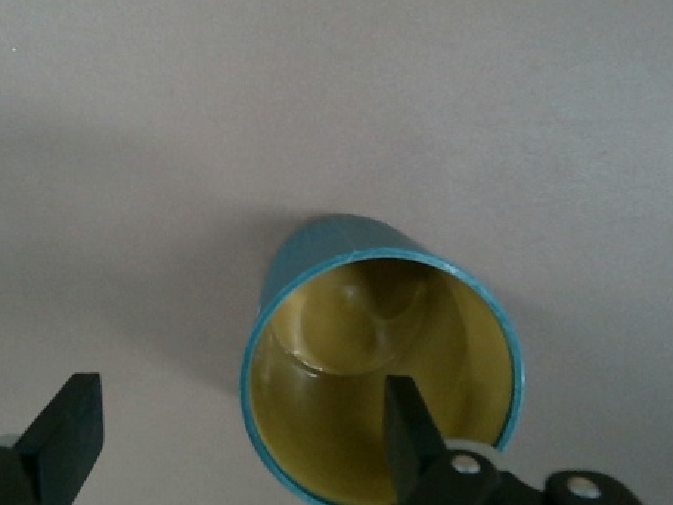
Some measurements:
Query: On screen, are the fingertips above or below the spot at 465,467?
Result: Above
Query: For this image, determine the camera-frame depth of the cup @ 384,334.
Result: Around 261 mm
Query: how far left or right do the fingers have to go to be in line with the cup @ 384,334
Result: 59 mm to the right
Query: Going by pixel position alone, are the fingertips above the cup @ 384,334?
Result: No
